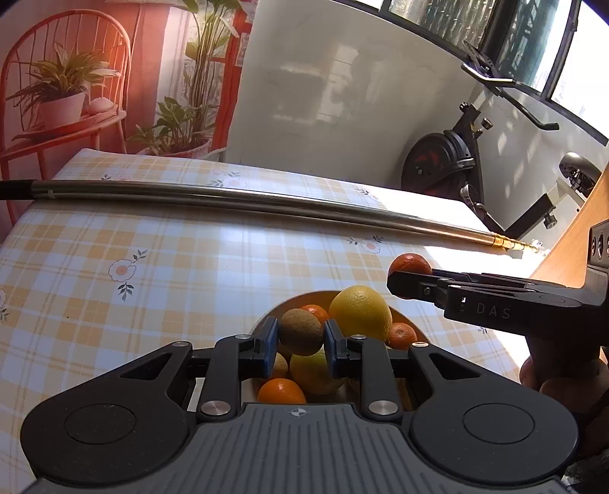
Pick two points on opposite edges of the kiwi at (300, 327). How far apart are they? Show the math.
Physical size ~ 2.4 cm
Edge pixels: (299, 355), (302, 309)
Apparent size = sqrt((302 - 299)**2 + (355 - 309)**2) = 46 px
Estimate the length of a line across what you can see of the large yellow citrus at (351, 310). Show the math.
Physical size ~ 5.6 cm
Edge pixels: (329, 307), (391, 316)
Apparent size = sqrt((391 - 329)**2 + (316 - 307)**2) = 63 px
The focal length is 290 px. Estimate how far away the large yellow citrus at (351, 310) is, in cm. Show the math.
Depth = focal length * physical size / apparent size = 290 * 5.6 / 63 = 25.8 cm
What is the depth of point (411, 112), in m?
1.36
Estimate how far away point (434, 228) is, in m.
0.46
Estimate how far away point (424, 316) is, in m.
0.32
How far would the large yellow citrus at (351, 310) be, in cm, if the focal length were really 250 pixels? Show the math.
Depth = focal length * physical size / apparent size = 250 * 5.6 / 63 = 22.2 cm
